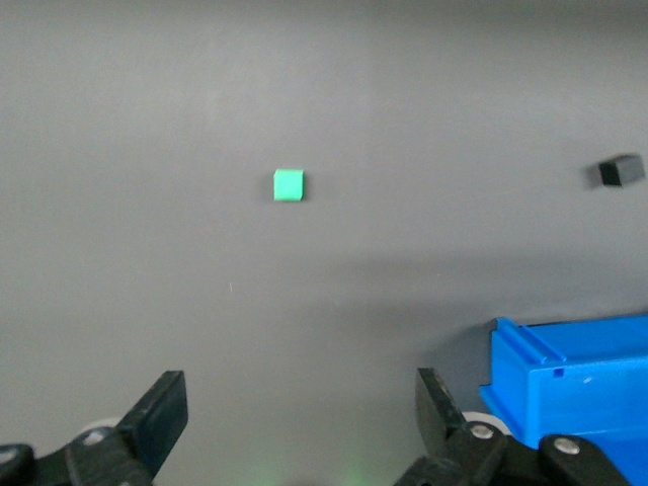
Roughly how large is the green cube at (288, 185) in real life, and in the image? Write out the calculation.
Actual span ~ 4.1 cm
Endpoints: (288, 169), (288, 200)
Span in pixels = 200 - 169 = 31 px
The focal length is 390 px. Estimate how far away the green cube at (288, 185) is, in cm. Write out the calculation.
Depth = focal length * actual span / span in pixels = 390 * 4.1 / 31 = 51.6 cm
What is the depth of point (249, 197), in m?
0.550
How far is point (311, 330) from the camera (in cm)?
59.9
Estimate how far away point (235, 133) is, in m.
0.529
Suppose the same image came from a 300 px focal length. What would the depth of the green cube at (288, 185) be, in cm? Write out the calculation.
Depth = focal length * actual span / span in pixels = 300 * 4.1 / 31 = 39.7 cm
